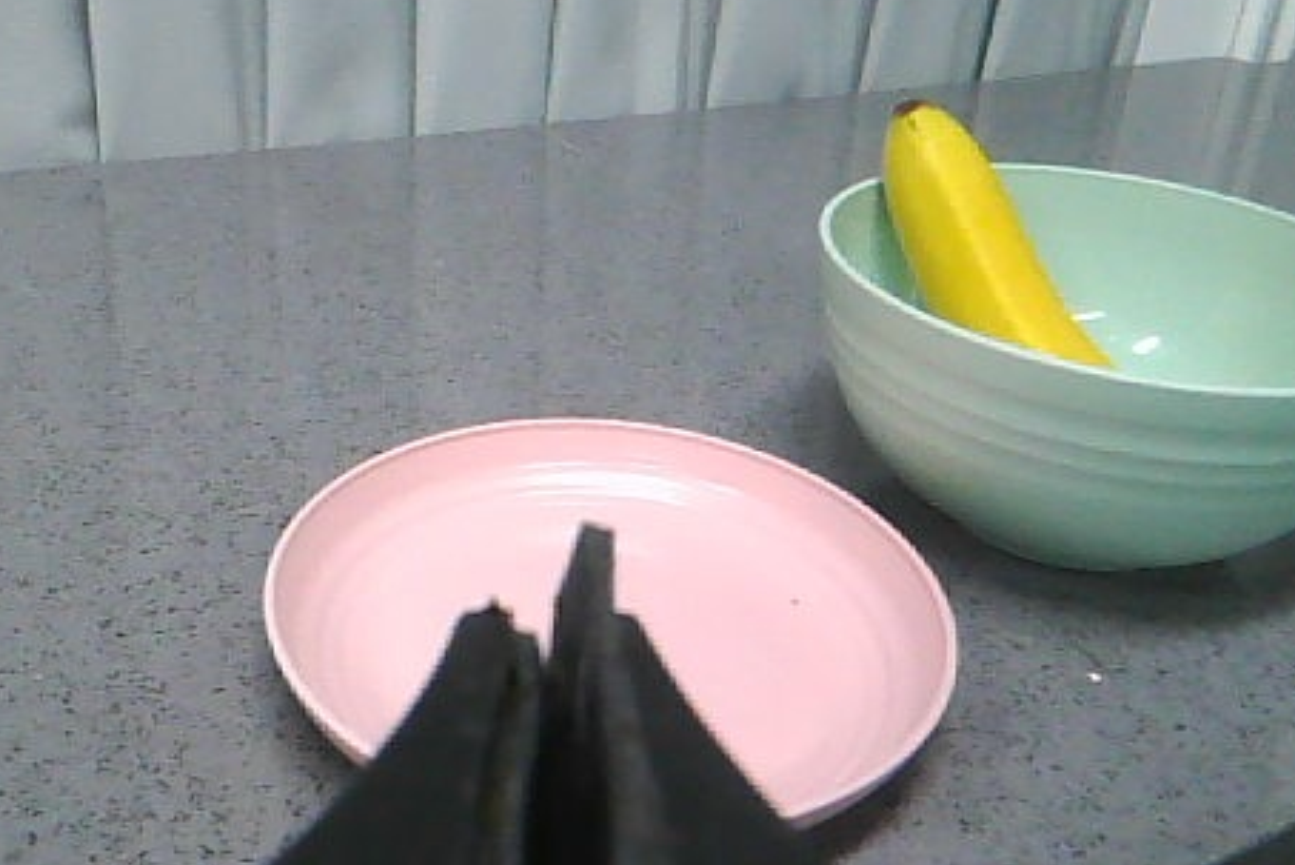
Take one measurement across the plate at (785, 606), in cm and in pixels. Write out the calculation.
Physical span ≈ 19.2 cm
Edge pixels: (271, 558), (954, 655)
Span in pixels = √((954 − 271)² + (655 − 558)²) = 690 px
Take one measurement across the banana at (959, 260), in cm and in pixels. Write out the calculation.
Physical span ≈ 4.2 cm
Edge pixels: (919, 285), (1021, 224)
Span in pixels = √((1021 − 919)² + (285 − 224)²) = 119 px
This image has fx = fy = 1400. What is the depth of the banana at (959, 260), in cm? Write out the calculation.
Distance = focal length × physical span ÷ span in pixels = 1400 × 4.2 ÷ 119 = 49.4 cm
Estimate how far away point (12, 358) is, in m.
0.56
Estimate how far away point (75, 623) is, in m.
0.41
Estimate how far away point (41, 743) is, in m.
0.37
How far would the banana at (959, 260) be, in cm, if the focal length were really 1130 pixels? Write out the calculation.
Distance = focal length × physical span ÷ span in pixels = 1130 × 4.2 ÷ 119 = 39.9 cm
